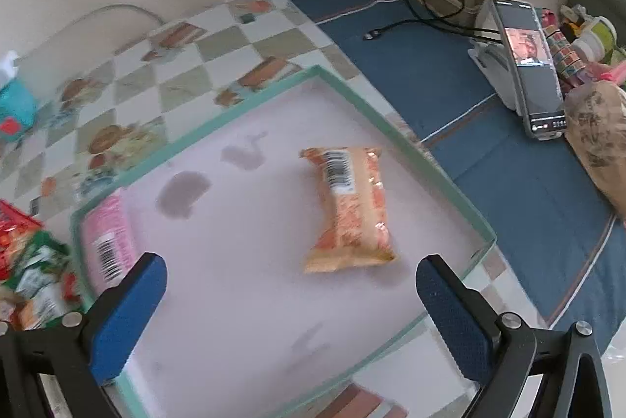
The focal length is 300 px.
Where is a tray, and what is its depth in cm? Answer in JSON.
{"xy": [455, 194], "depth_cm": 20.8}
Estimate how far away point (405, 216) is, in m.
0.23
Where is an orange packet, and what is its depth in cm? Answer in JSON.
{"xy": [350, 209], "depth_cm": 19.7}
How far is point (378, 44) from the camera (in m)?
0.34
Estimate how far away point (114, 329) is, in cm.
6.4
